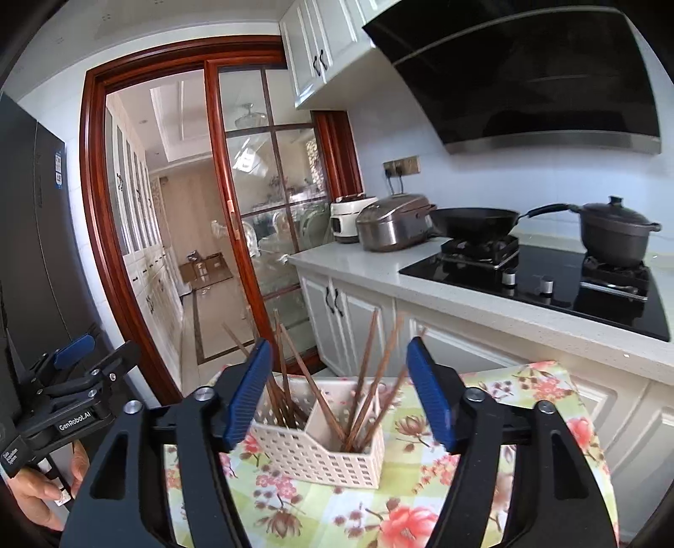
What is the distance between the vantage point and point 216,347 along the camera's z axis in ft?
7.372

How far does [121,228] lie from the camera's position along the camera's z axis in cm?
128.1

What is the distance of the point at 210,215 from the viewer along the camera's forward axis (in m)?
5.287

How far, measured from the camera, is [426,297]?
62.5cm

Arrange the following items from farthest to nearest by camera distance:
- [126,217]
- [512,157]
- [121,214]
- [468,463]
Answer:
[126,217]
[121,214]
[512,157]
[468,463]

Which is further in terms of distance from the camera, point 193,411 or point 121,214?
point 121,214

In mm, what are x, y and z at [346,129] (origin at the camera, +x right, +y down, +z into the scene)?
(49, -975, 1502)

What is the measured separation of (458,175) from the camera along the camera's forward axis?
1018 millimetres

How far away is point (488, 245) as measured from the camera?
681 millimetres

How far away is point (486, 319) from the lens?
0.482 metres

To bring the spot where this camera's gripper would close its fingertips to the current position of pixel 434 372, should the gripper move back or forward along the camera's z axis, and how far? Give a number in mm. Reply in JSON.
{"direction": "back", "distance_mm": 36}

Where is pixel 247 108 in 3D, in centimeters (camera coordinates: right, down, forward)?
(-55.4, -103.8, 126.8)

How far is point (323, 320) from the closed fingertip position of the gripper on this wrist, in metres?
1.237

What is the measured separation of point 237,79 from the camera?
1.174m

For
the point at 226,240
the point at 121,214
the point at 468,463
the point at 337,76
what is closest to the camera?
the point at 468,463

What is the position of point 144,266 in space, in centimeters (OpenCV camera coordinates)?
(-163.0, -10.5, 174.0)

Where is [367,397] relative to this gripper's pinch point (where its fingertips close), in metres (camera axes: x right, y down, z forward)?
(0.032, 0.102, 0.151)

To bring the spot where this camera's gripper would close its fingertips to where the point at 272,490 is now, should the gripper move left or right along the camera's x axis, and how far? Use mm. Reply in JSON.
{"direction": "left", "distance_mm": 100}

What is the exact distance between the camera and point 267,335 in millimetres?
1542

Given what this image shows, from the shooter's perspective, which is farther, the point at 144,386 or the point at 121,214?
the point at 121,214

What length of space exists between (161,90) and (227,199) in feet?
6.976

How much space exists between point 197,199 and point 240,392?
6.130 metres

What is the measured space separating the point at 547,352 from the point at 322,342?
1239 millimetres

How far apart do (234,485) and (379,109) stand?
1655 mm

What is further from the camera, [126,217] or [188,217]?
[188,217]

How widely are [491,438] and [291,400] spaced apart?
12.29 inches

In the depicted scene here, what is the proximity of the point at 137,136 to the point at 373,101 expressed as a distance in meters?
2.961
